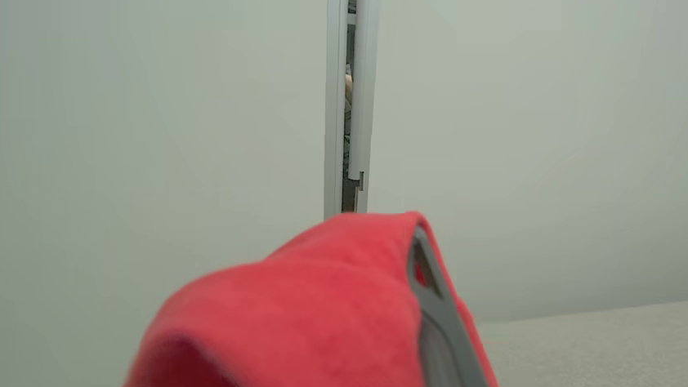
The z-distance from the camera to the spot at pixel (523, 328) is 464 mm.
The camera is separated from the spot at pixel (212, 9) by 590 mm.
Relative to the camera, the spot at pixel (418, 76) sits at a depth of 663 mm.
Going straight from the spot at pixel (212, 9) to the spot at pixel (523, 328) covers 596 mm.
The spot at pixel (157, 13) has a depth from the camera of 579 mm.
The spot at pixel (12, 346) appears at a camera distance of 650 mm.
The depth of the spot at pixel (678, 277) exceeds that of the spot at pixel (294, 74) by 291 mm.
